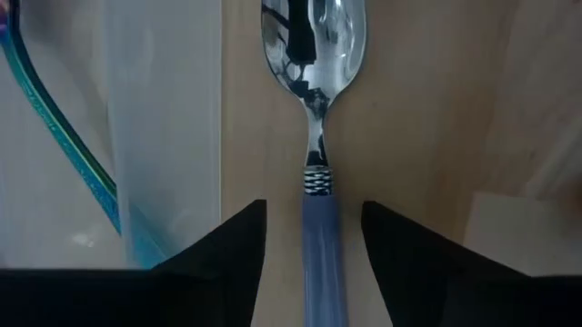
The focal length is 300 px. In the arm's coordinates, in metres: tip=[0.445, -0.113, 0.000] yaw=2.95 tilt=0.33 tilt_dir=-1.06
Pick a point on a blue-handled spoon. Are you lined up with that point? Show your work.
Blue-handled spoon: at (316, 108)
Spot straight below the gripper: (320, 217)
Gap right in the image: about -0.001 m
Gap up in the image: about 0.040 m
Image right, in the arm's axes = (cos(yaw), sin(yaw)) = (cos(2.95), sin(2.95)) = (-0.982, 0.190)
Image up, in the arm's axes = (-sin(yaw), cos(yaw)) = (-0.190, -0.982)
Move = gap right * image right + gap up * image up = -0.001 * (-0.982, 0.190) + 0.040 * (-0.190, -0.982) = (-0.007, -0.039) m
Goal = tip + move = (0.445, -0.113) + (-0.007, -0.039) = (0.438, -0.152) m
Distance to move = sqrt((-0.007)^2 + (-0.039)^2) = 0.040 m
Lined up (within 0.02 m)? 0.040 >= 0.02, so no
